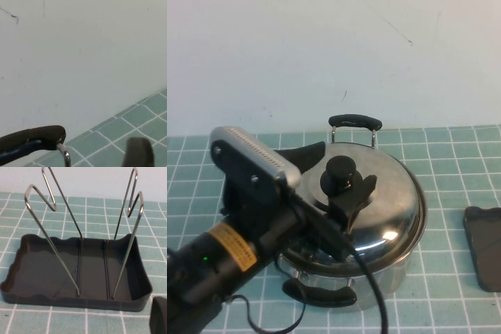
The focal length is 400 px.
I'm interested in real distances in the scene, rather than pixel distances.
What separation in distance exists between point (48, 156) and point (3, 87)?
5.72 inches

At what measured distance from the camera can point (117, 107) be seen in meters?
0.61

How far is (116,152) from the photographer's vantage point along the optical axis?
1.876 feet

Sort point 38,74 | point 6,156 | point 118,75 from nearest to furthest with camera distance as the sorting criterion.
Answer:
point 6,156
point 38,74
point 118,75

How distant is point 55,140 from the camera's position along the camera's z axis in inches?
11.76

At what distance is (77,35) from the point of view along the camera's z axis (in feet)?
1.68

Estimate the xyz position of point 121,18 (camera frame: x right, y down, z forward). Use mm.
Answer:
(53, -91, 554)

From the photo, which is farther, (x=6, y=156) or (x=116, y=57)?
(x=116, y=57)

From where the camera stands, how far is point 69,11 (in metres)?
0.49

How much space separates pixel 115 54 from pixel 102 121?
0.11m

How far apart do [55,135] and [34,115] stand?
0.699 feet

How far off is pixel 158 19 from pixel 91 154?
22.9cm

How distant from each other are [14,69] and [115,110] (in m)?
0.20

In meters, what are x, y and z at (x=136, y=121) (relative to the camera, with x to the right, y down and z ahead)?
(0.084, 0.060, 0.640)

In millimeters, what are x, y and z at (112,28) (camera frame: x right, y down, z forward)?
(40, -76, 550)

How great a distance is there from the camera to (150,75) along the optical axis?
64.5 cm

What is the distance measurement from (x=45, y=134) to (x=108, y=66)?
0.933 ft

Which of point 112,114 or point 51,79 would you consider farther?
point 112,114

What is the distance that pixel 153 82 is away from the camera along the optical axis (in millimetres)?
656

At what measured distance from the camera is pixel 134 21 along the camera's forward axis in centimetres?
57.5

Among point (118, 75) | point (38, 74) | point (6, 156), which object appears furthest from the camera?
point (118, 75)

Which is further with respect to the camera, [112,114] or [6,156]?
[112,114]

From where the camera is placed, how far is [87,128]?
0.58 m
